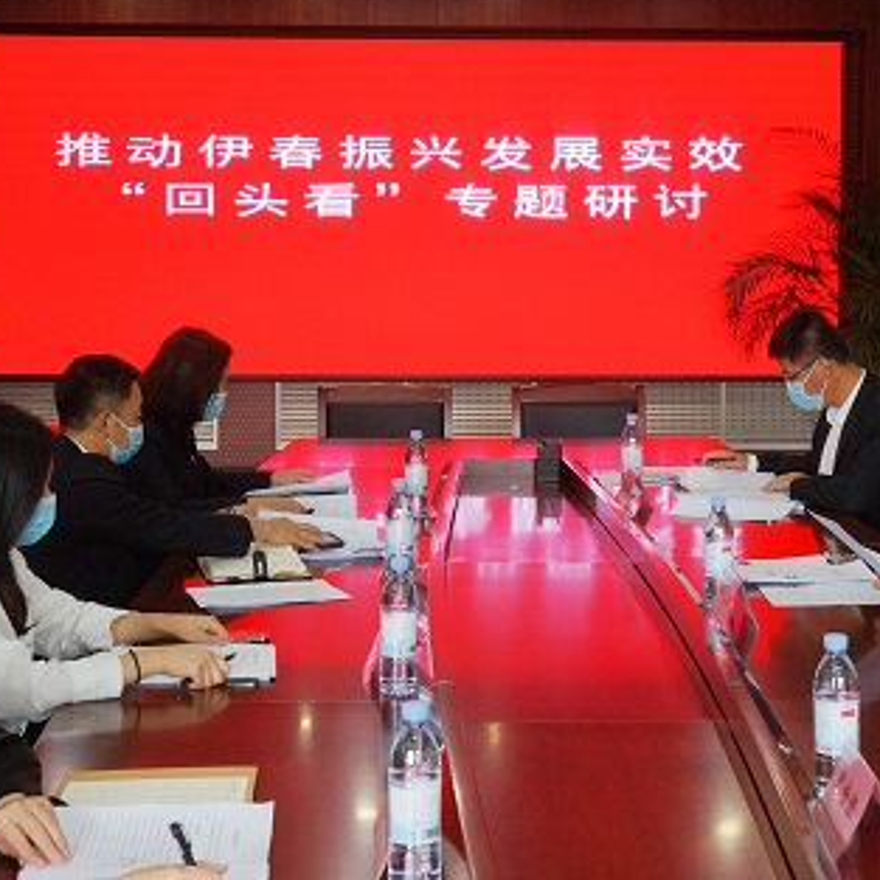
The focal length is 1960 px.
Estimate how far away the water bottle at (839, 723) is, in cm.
275.0
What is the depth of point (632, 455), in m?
5.668
